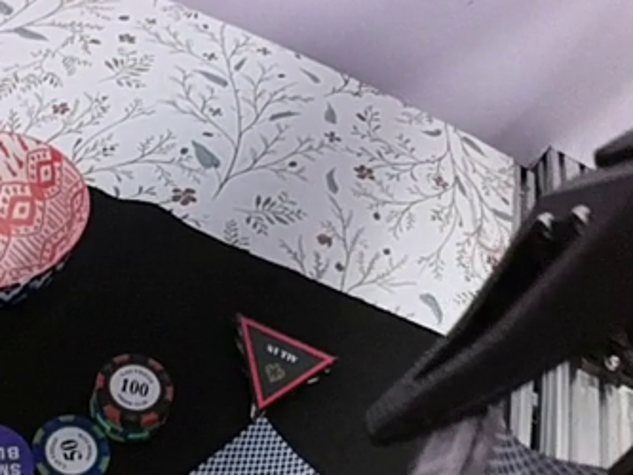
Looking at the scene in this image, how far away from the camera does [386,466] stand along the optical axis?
0.352m

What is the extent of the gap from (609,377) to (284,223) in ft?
0.919

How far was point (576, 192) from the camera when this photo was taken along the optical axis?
0.441 ft

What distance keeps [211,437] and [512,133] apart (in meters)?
0.522

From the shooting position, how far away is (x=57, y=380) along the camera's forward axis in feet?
1.041

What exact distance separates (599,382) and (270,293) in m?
0.267

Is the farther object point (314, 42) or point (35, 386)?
point (314, 42)

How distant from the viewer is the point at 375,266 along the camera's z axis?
46.5 centimetres

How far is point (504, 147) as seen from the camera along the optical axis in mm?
721

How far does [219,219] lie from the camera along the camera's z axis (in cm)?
44.4

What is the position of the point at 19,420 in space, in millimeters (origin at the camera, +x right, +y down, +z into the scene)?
(-149, 91, 294)

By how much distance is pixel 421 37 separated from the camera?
2.187 feet

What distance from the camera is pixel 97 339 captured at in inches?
13.52

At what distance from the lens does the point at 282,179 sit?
1.627ft

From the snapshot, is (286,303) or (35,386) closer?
(35,386)

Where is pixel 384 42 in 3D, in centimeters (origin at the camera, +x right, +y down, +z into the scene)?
(7.4, -21.1, 68.1)

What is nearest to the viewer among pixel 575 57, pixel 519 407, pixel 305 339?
pixel 305 339

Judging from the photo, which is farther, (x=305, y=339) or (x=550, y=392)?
(x=550, y=392)

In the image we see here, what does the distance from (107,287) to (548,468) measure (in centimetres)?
29.2

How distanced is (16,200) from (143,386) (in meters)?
0.146

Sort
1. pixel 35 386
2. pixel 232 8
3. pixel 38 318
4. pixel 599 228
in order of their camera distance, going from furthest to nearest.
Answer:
1. pixel 232 8
2. pixel 38 318
3. pixel 35 386
4. pixel 599 228

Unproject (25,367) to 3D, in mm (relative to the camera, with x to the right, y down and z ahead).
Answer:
(-154, 67, 314)

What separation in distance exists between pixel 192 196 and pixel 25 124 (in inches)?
5.48
